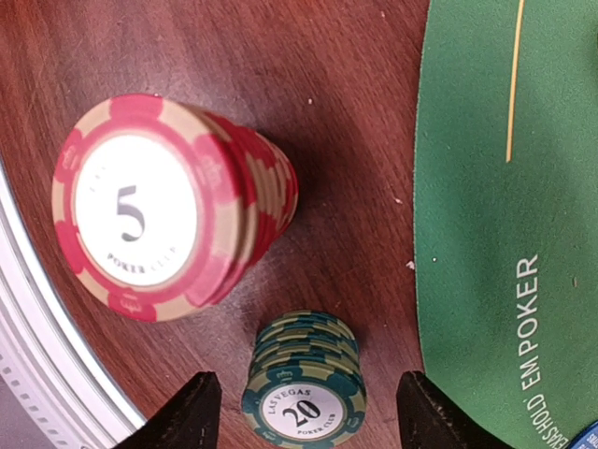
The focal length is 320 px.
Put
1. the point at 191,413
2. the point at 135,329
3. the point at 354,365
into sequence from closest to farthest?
the point at 191,413 < the point at 354,365 < the point at 135,329

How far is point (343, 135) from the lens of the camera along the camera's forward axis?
0.101 meters

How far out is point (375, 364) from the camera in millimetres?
116

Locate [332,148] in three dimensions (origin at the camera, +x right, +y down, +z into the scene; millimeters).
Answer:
(9, -24, 102)

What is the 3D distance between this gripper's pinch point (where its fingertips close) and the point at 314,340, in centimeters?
1.7

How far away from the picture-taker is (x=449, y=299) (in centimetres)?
10.7

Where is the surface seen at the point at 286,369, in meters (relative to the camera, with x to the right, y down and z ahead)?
(-0.005, 0.043, 0.085)

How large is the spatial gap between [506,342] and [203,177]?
0.132 meters

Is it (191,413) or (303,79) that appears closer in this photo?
(191,413)

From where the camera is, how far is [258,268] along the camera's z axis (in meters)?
0.112

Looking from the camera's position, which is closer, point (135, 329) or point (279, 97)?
point (279, 97)

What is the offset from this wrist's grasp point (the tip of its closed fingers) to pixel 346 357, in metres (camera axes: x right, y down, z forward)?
(0.012, -0.012, 0.001)

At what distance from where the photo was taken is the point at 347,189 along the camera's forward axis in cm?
10.4

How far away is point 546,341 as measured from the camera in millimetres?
107

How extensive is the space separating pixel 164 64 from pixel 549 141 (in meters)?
0.147

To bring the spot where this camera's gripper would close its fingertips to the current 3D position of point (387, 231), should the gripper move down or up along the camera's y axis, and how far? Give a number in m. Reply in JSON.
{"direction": "up", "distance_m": 0.051}

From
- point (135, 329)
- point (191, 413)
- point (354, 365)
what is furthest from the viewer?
point (135, 329)

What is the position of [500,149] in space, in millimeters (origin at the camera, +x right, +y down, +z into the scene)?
(69, -26, 95)

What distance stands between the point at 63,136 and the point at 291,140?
102 millimetres

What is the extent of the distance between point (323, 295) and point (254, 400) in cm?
4.4

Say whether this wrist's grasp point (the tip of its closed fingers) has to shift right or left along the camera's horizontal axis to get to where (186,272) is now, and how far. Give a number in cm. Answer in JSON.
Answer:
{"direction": "left", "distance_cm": 2.0}

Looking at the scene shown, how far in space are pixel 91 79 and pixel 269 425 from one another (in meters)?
0.148

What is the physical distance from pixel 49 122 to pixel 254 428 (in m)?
0.153

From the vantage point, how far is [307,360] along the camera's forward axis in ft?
0.285

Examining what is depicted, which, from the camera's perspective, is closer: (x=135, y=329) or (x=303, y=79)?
(x=303, y=79)

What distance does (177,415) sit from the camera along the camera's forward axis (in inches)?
2.59

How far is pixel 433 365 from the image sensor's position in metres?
0.112
